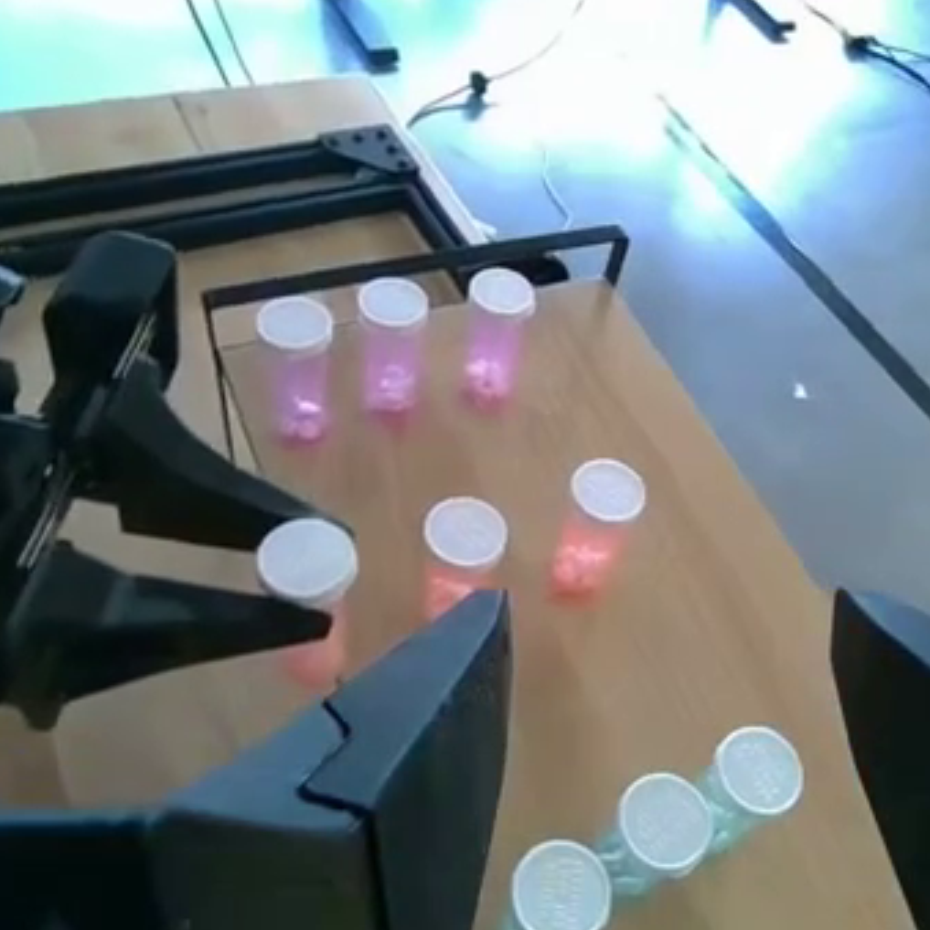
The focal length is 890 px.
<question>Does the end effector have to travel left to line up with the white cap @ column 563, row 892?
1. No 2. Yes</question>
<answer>2</answer>
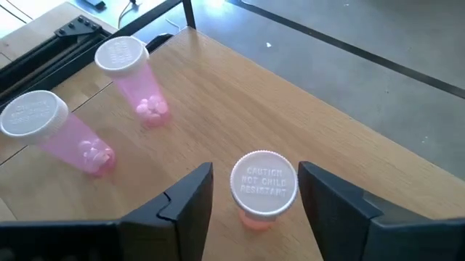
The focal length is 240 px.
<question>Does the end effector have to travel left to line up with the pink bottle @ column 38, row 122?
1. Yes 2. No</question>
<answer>1</answer>
